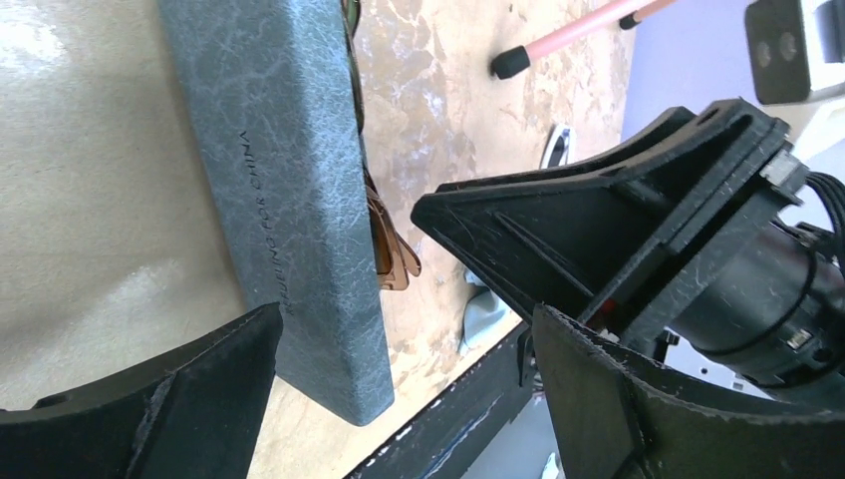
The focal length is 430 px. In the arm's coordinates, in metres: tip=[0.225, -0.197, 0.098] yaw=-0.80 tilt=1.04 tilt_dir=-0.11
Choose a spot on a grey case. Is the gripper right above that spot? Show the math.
Grey case: pixel (259, 49)
Where the gripper would land: (388, 307)
Gap right in the picture ≈ -0.035 m
Gap up in the picture ≈ 0.082 m
Picture right, in the arm's axes = (cos(yaw), sin(yaw)) = (cos(-0.80), sin(-0.80)) = (0.697, -0.717)
Picture up, in the arm's axes = (-sin(yaw), cos(yaw)) = (0.717, 0.697)
Move = gap right · picture right + gap up · picture up = -0.035 · (0.697, -0.717) + 0.082 · (0.717, 0.697) = (0.034, 0.082) m
New position = tip + move = (0.225, -0.197) + (0.034, 0.082) = (0.259, -0.115) m
Length of the move = √(0.034² + 0.082²) = 0.089 m
Lined up (within 0.02 m)? 0.089 ≥ 0.02, so no
